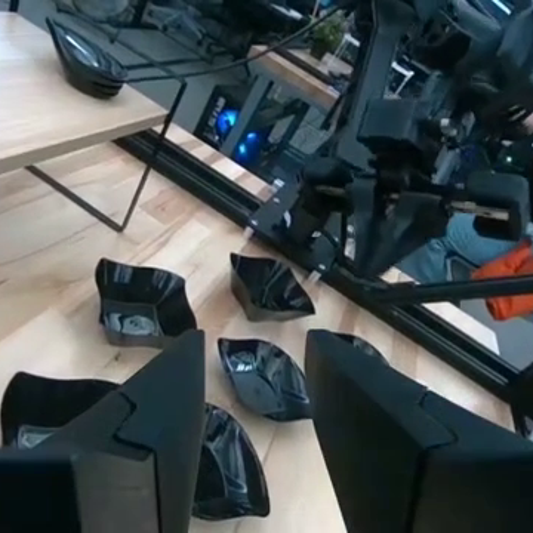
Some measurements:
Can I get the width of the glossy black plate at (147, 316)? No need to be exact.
8 cm
